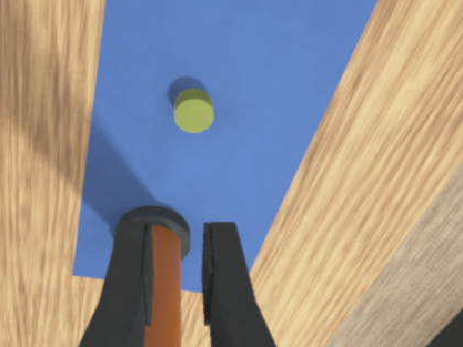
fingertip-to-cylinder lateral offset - Right: 13 mm.
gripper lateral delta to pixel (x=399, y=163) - Right: 235 mm.
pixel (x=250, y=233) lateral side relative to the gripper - Right.
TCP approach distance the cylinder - 242 mm.
